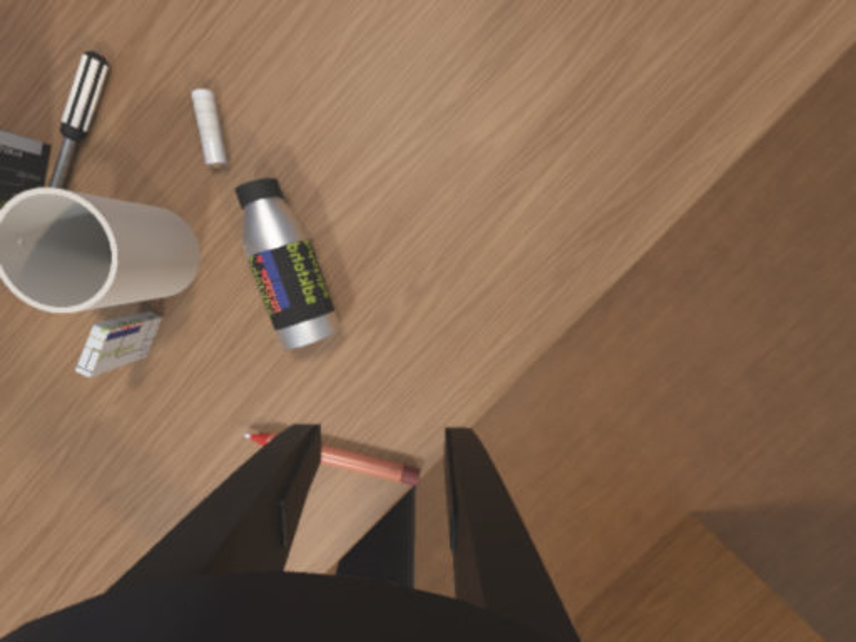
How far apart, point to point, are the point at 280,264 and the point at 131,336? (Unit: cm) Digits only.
12.4
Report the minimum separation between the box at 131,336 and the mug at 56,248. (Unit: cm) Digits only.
1.2
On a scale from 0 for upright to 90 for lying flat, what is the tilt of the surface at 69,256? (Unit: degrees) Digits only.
0
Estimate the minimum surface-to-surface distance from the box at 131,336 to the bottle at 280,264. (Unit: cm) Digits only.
8.9
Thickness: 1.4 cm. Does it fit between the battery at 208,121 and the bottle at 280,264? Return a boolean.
true
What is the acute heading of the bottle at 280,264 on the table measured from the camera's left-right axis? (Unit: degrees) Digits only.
73
